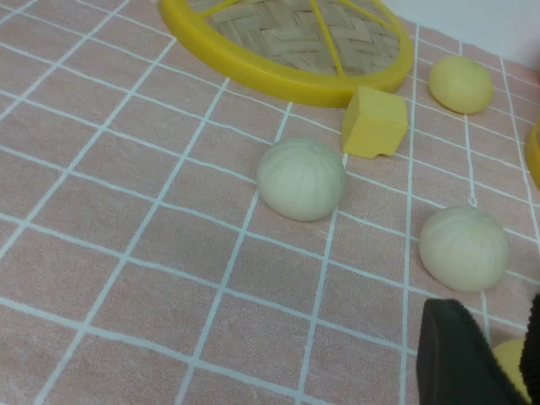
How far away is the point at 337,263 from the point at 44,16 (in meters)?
0.282

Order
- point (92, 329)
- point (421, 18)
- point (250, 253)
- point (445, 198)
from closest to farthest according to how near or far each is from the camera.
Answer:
1. point (92, 329)
2. point (250, 253)
3. point (445, 198)
4. point (421, 18)

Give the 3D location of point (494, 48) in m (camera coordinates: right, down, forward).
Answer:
(0.245, -0.169, 0.547)

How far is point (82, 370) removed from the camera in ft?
0.716

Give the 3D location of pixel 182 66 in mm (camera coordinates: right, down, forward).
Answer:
(-66, -104, 393)

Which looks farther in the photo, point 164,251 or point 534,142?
point 534,142

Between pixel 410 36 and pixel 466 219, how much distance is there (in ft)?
0.973

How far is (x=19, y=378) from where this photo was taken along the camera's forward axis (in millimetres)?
209

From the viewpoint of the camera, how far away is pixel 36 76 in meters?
0.338

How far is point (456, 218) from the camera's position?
0.978ft

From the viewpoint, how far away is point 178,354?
23.5cm

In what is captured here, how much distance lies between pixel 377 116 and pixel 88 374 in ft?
0.776

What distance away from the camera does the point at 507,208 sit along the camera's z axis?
0.375m

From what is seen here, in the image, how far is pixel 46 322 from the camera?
0.749 ft

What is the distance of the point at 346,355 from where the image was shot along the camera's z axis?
25.7 cm

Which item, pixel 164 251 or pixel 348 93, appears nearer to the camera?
pixel 164 251

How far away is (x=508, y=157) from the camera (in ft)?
1.384

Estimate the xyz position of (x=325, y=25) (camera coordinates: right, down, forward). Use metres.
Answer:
(0.049, -0.155, 0.447)

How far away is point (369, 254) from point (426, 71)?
10.13 inches

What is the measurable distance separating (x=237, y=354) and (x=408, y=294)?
0.367 feet

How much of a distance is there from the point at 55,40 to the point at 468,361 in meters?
0.365

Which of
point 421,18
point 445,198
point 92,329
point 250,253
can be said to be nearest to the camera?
point 92,329
